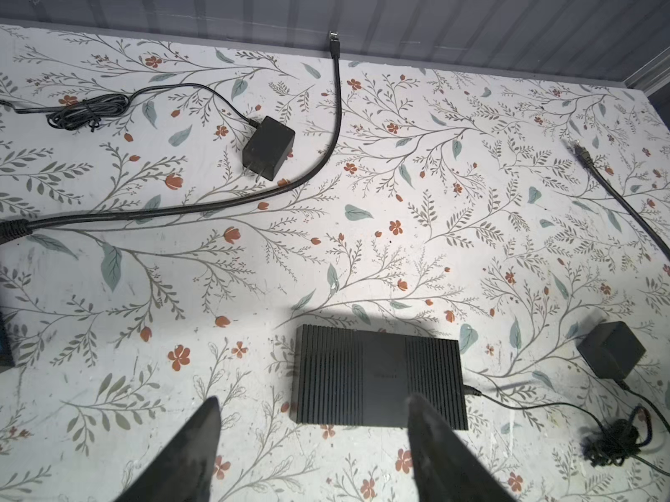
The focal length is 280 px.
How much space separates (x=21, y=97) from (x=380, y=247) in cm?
36.8

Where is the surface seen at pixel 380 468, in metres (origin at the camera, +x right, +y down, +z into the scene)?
(0.036, 0.163, 0.230)

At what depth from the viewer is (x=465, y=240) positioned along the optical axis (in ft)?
1.099

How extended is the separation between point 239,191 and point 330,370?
0.584ft

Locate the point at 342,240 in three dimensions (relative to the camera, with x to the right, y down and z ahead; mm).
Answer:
(7, -10, 289)

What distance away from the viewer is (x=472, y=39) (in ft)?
1.487

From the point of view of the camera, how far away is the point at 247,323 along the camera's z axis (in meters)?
0.236

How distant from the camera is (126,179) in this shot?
246mm

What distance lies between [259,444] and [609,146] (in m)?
0.640

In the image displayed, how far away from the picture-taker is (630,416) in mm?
289

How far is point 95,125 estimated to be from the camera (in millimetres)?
252

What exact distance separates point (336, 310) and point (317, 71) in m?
0.286

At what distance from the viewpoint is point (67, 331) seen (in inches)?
7.70

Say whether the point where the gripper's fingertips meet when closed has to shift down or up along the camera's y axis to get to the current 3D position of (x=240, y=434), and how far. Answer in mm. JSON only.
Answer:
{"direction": "down", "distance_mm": 79}

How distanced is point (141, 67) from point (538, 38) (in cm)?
58.2

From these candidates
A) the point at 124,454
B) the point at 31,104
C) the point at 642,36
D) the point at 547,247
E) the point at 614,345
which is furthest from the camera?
the point at 642,36

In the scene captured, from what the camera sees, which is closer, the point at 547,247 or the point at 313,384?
the point at 313,384

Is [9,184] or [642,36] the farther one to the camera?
[642,36]

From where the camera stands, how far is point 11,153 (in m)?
0.224

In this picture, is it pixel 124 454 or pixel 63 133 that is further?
pixel 63 133

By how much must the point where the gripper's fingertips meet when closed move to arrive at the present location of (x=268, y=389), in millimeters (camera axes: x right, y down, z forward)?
(-46, 53, 130)

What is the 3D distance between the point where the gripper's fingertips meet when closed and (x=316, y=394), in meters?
0.125

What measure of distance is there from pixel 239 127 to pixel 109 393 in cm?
25.3

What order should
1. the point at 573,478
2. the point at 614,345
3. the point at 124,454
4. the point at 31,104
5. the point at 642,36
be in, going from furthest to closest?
the point at 642,36 > the point at 614,345 > the point at 573,478 > the point at 31,104 > the point at 124,454

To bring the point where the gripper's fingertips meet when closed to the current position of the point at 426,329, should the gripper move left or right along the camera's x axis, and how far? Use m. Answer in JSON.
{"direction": "right", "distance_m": 0.095}

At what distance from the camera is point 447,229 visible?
33.3 cm

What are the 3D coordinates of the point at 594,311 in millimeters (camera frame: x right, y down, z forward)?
(301, 67, 354)
